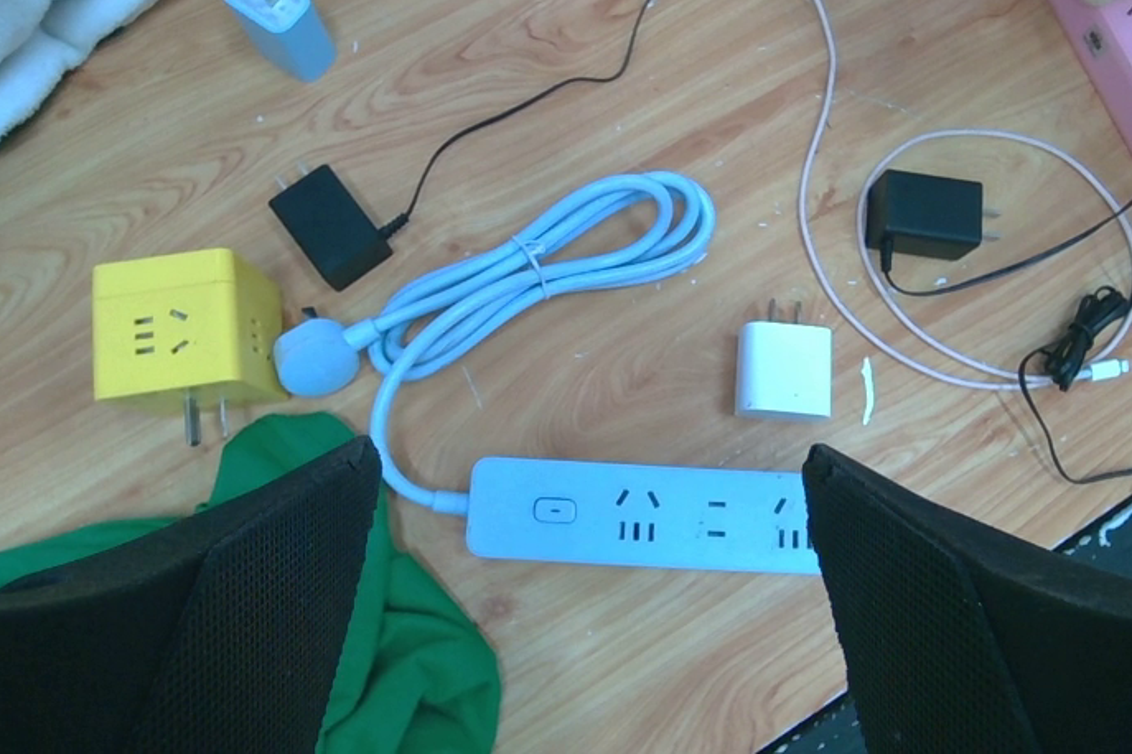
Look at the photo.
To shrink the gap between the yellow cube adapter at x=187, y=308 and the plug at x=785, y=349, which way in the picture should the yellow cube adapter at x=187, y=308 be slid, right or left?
right
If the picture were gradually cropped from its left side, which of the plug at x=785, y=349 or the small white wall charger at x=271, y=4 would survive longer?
the plug
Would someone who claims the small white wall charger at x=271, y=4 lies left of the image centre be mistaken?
no
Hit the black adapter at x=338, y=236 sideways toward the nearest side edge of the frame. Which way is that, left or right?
left
